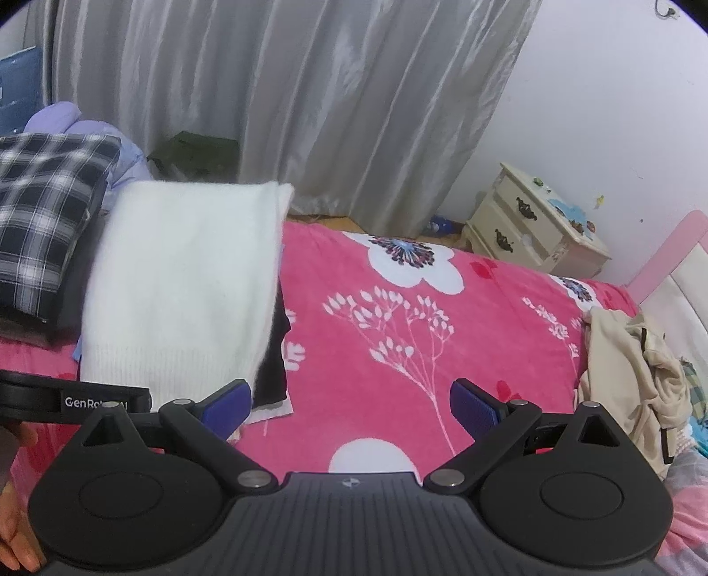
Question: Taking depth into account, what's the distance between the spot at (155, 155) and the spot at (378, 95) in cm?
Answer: 83.3

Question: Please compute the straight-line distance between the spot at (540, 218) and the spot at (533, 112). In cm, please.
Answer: 53.9

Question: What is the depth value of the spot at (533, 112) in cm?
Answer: 114.3

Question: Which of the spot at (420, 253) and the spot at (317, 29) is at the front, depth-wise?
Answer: spot at (420, 253)

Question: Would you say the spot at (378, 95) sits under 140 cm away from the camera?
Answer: yes

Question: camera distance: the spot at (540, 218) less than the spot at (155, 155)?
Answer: no

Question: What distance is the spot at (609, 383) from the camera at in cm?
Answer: 47.5

